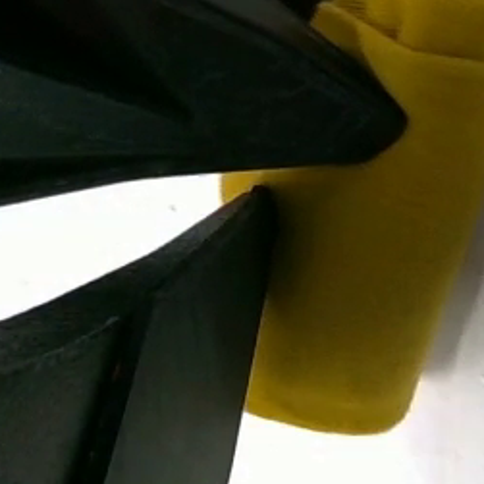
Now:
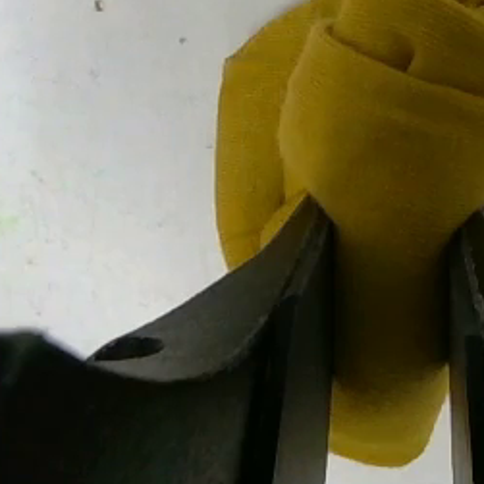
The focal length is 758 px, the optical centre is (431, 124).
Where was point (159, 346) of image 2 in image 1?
on the gripper
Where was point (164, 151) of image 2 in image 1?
hidden
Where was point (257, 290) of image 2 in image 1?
on the gripper
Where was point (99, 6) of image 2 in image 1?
out of view
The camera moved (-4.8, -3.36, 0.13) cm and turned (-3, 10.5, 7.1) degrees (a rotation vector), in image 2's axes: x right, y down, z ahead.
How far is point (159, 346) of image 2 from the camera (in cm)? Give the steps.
Same point in image 1: it moves with the camera, so can't triangulate
Depth ≈ 7.5 cm
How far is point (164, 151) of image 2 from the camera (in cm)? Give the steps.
Same point in image 1: hidden, so can't triangulate
Depth ≈ 17.9 cm
